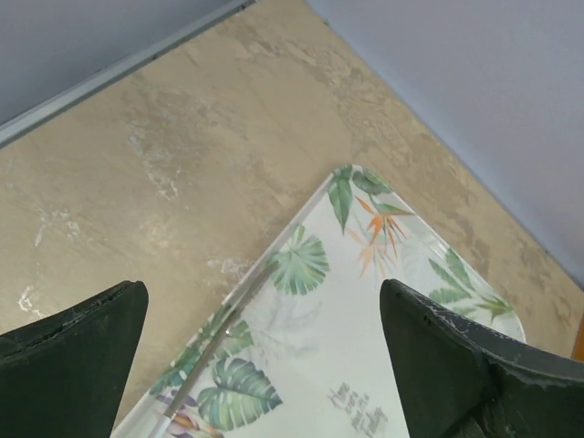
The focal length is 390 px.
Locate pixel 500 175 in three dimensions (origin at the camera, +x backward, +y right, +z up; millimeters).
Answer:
(-554, 290, 60)

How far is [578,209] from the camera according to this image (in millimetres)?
519

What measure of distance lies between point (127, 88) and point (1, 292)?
0.697ft

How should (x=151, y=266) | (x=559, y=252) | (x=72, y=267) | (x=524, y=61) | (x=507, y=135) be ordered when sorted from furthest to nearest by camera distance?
(x=559, y=252), (x=507, y=135), (x=524, y=61), (x=151, y=266), (x=72, y=267)

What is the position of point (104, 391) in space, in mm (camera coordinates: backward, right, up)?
(-111, -55, -50)

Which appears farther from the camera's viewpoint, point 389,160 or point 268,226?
point 389,160

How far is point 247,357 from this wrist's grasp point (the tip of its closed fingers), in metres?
0.21

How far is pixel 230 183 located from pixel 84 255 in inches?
5.75

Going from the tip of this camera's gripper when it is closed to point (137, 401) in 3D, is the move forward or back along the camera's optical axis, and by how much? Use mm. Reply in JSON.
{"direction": "forward", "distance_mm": 143}

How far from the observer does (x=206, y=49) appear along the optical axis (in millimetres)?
433

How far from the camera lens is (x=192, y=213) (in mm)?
361

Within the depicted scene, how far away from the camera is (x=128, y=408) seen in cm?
28.6

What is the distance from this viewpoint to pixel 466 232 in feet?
1.66

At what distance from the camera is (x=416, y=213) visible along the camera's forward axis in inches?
17.87

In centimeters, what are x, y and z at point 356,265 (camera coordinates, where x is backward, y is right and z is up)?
(-41.2, 6.7, -4.9)

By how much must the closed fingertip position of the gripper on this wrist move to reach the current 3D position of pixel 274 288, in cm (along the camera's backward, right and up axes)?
(-21.9, -0.6, -4.0)

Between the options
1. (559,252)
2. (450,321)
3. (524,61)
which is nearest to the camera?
(450,321)

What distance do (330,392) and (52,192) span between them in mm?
296

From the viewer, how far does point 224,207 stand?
0.38 metres

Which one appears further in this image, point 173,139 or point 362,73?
point 362,73

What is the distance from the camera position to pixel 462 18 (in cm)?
45.5

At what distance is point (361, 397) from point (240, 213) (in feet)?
0.68

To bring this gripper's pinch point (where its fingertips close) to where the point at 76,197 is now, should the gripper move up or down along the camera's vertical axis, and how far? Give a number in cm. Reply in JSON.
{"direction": "up", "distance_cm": 4.3}

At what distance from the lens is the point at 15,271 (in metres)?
0.29

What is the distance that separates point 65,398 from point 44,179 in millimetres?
281

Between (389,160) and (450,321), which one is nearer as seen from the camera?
(450,321)

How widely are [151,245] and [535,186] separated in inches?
19.46
